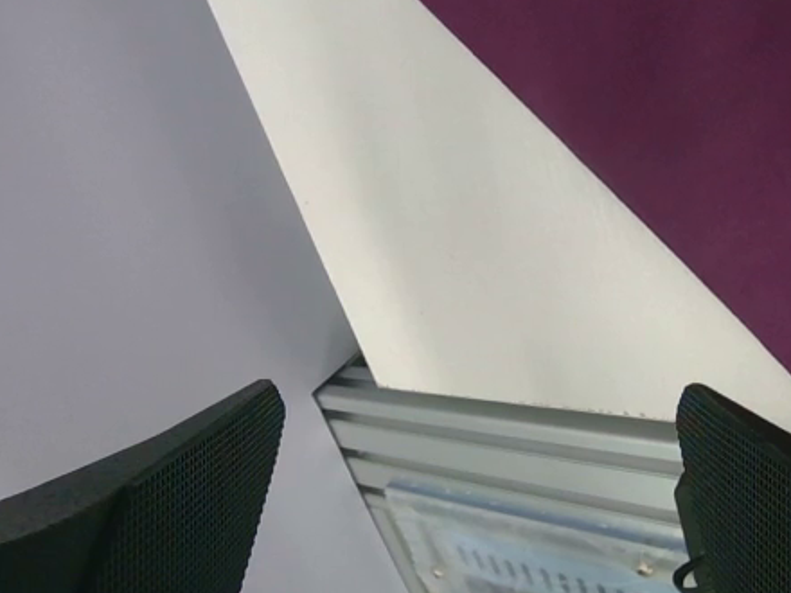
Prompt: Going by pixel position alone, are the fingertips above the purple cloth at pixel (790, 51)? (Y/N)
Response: N

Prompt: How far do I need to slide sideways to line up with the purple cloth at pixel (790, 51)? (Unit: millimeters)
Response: right: 82mm

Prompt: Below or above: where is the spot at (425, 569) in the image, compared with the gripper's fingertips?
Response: below

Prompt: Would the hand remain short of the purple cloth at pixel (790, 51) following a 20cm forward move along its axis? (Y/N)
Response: N

